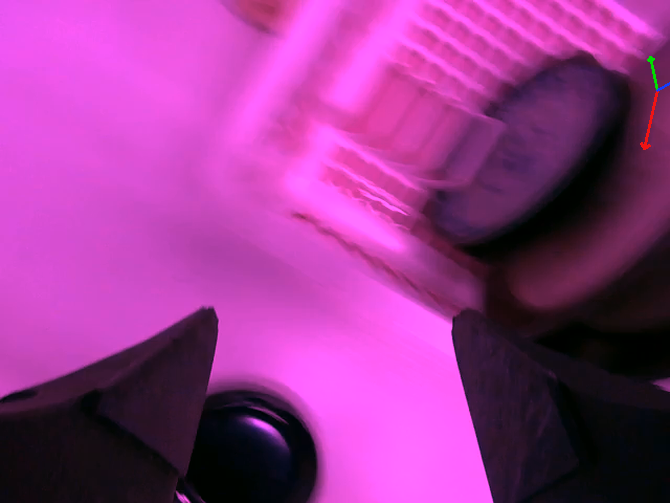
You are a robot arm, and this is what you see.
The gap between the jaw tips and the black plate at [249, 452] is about 28 cm.
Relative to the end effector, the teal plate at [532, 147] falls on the right.
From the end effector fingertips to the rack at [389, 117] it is 21 cm.
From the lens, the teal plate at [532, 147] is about 26 cm away.
